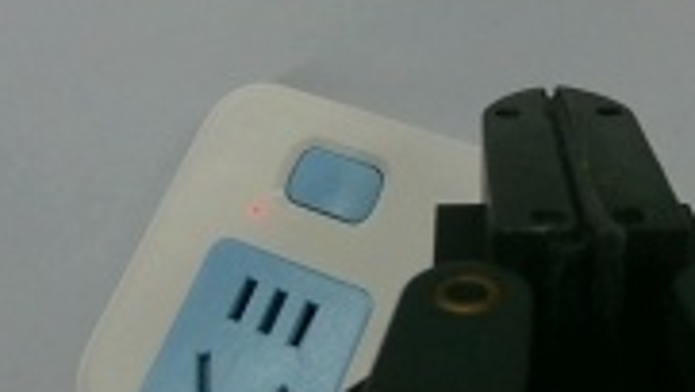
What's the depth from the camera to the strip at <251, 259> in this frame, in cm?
Looks like 16.0 centimetres.

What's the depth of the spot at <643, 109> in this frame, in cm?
Looks like 17.5 centimetres.

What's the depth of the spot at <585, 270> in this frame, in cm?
Looks like 7.9 centimetres.

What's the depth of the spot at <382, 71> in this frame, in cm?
Looks like 19.9 centimetres.

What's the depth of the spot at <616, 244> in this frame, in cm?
Looks like 7.7 centimetres.

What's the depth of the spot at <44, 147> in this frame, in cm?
Looks like 22.3 centimetres.

